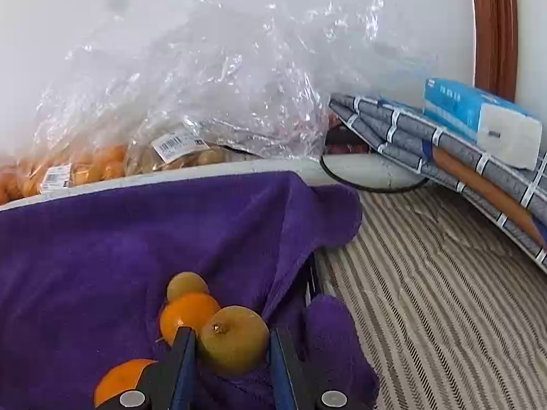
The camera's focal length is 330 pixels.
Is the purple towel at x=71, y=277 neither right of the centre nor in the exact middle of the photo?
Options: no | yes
yes
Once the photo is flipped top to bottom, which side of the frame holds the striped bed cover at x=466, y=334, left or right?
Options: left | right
right
